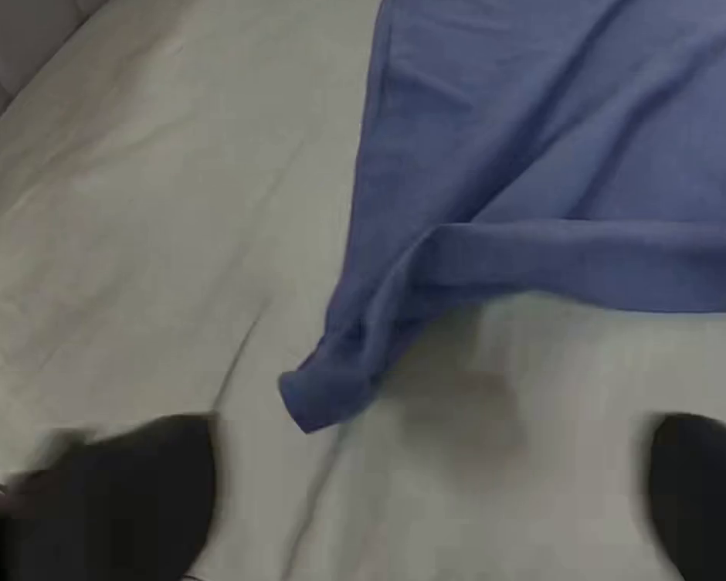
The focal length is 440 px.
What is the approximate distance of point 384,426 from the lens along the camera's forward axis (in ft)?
0.52

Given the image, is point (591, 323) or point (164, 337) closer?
point (591, 323)

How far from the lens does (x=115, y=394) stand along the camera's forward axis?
0.18 m

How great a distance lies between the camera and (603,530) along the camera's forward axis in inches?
4.93

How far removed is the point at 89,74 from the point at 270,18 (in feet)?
0.64

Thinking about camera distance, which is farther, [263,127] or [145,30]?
[145,30]

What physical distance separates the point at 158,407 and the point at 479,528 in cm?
13.5

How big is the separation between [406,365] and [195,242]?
12.4cm

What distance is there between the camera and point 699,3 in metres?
0.26

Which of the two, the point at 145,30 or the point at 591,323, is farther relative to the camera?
the point at 145,30

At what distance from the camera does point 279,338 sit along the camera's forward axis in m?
0.18

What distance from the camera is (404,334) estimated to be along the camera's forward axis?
166 mm

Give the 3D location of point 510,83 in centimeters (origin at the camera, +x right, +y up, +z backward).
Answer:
(8.7, 12.5, -23.4)

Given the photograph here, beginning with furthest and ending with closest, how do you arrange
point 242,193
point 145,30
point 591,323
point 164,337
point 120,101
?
1. point 145,30
2. point 120,101
3. point 242,193
4. point 164,337
5. point 591,323

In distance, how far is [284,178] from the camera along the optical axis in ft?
0.75

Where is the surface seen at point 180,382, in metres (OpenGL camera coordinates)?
(-0.079, -0.041, -0.181)

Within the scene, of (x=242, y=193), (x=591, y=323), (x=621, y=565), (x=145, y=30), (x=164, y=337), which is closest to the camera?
(x=621, y=565)

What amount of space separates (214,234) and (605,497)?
0.21 meters

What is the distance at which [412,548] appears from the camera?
13.7cm

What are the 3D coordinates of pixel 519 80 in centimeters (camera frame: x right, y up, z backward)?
(9.3, 12.6, -23.2)

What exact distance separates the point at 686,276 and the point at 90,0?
72.0cm

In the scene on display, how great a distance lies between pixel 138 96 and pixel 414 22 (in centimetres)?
22.7

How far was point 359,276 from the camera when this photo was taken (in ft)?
0.60
